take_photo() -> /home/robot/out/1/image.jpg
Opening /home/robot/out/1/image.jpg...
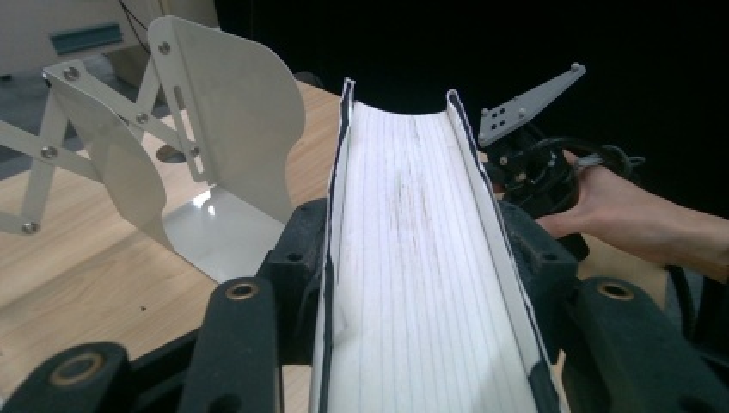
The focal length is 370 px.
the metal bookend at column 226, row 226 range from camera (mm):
361
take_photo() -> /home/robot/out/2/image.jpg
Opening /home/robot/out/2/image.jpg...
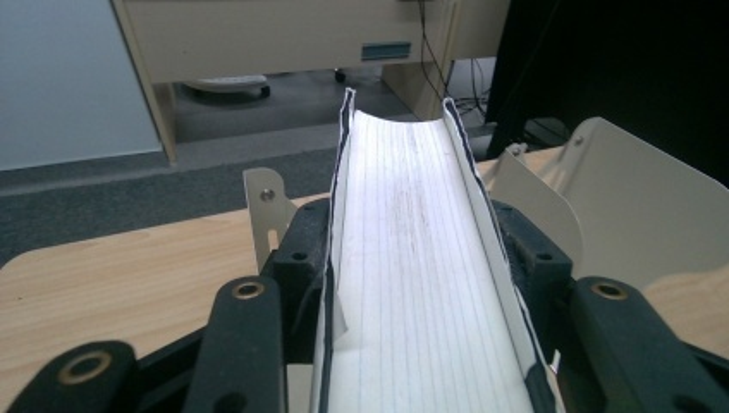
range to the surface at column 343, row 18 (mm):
1374
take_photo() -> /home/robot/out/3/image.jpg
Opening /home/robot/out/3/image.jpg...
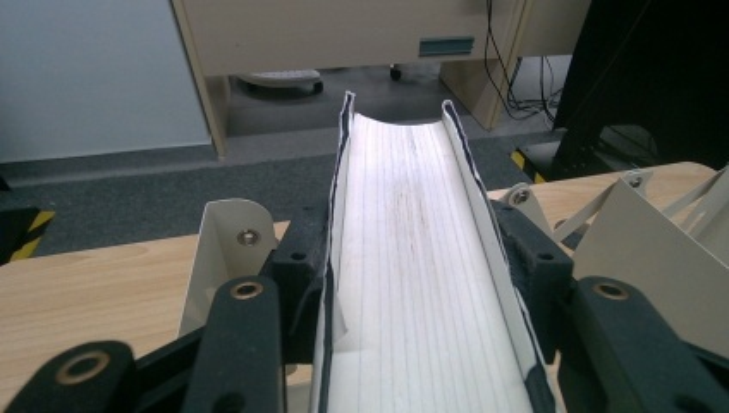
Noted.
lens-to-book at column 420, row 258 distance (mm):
88
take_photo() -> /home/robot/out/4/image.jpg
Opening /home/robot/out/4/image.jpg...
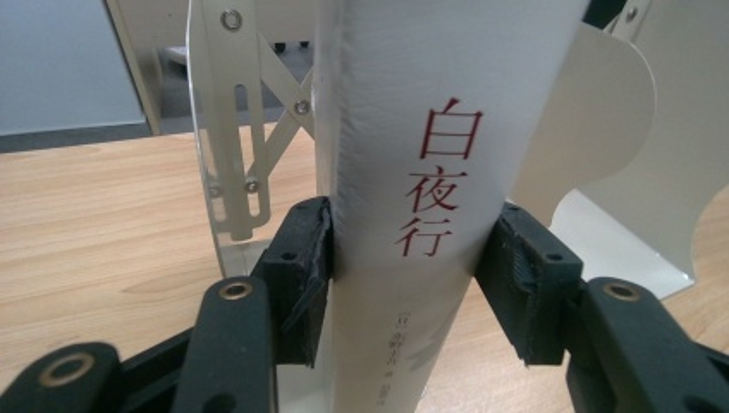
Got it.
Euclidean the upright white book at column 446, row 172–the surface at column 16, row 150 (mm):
1658
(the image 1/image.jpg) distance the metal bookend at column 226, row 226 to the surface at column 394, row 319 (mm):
321
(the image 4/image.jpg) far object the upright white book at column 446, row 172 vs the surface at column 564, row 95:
surface at column 564, row 95
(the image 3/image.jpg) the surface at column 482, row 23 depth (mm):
1375
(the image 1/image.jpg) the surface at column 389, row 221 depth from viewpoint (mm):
91
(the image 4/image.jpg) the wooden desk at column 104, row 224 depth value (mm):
269
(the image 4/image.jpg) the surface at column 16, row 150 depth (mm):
1230
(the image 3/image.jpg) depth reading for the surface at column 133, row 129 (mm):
1330
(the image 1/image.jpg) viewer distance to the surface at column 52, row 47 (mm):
1206
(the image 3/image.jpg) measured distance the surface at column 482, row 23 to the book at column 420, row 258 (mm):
1521
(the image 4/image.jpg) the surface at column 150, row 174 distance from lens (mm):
314
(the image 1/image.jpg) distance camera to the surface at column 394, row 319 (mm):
72
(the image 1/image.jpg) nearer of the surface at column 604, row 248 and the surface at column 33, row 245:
surface at column 33, row 245
